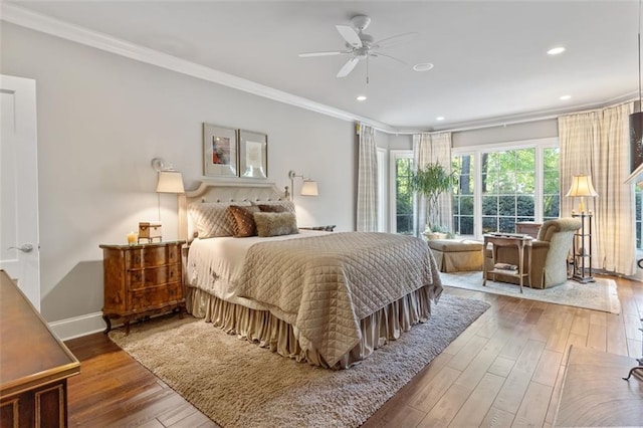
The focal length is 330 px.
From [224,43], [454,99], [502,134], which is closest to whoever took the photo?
[224,43]

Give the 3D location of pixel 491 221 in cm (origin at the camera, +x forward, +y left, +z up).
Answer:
(665, -339, -15)

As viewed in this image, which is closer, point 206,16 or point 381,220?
point 206,16

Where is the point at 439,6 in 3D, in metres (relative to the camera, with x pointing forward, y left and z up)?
(2.64, -0.93, 1.64)

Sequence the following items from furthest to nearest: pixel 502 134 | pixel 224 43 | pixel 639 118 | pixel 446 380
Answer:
pixel 502 134 > pixel 224 43 > pixel 446 380 > pixel 639 118

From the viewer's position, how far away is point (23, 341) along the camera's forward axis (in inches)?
35.3

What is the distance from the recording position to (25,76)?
2748 millimetres

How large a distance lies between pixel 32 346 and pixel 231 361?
1854mm

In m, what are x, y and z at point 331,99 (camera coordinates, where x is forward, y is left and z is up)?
(5.19, -0.15, 1.77)

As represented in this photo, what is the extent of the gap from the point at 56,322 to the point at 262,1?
3232 mm

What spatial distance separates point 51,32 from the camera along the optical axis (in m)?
2.87

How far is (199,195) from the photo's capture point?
3836mm

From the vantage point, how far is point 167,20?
2857 millimetres

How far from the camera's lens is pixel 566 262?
192 inches

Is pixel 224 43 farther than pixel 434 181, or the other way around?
pixel 434 181

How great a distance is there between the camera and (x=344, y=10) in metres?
2.71

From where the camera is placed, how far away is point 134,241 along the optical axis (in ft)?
10.4

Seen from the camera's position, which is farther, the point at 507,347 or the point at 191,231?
the point at 191,231

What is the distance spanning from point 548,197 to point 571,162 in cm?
71

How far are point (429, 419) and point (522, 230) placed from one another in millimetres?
4873

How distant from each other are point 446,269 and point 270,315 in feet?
12.2

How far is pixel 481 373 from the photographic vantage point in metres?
2.36

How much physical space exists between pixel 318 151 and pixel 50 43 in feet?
11.6
